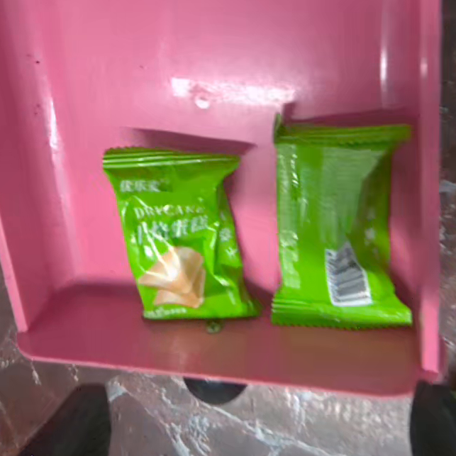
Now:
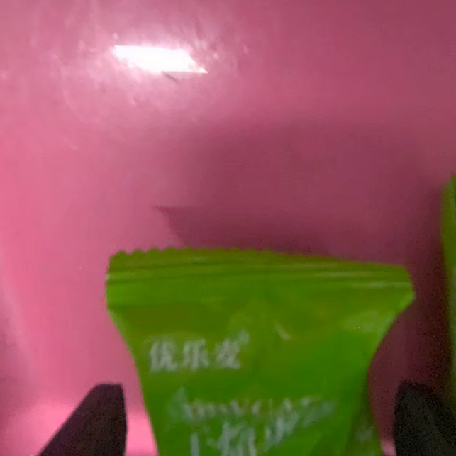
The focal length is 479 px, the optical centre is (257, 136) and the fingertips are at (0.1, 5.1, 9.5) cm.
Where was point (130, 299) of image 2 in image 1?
[114, 165]
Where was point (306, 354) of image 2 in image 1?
[189, 188]
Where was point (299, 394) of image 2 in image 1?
[185, 206]
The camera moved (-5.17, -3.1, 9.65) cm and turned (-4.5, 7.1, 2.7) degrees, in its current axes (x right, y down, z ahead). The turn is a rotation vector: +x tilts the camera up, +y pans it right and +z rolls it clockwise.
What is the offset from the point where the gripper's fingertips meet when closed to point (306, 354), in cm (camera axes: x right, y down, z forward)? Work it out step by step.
In image 1: (189, 188)
Lens distortion: small
With the camera's turn undone = (189, 188) rotated by (4.5, -7.1, -2.7) degrees = (129, 156)
Shift in y = 156 - 354 = -198 px
Pixels from centre = 156 - 136 = 20 px
Depth = (focal length * move down - pixels from centre * move ahead) / shift = (479 * (-3.1) - 20 * 9.65) / (-198) = (-1484.9 - 193) / (-198) = -1677.9 / (-198) = 8.5 cm
Right of the camera: about 0.9 cm
Down from the camera: about 3.6 cm
Offset = (right, down, depth) - fingertips = (0.9, 3.6, 8.5) - (0.1, 5.1, 9.5) = (0.8, -1.5, -1.0) cm
Between the fingers? maybe
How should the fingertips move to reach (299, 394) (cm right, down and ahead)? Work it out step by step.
In image 1: (185, 206)
Lens distortion: small
With the camera's turn undone = (185, 206) rotated by (4.5, -7.1, -2.7) degrees = (126, 174)
Shift in y = 174 - 394 = -220 px
Pixels from centre = 174 - 136 = 38 px
Depth = (focal length * move down - pixels from centre * move ahead) / shift = (479 * (-3.1) - 38 * 9.65) / (-220) = (-1484.9 - 366.7) / (-220) = -1851.6 / (-220) = 8.4 cm
Right of the camera: about 0.7 cm
Down from the camera: about 4.2 cm
Offset = (right, down, depth) - fingertips = (0.7, 4.2, 8.4) - (0.1, 5.1, 9.5) = (0.6, -0.9, -1.1) cm
Between the fingers? maybe
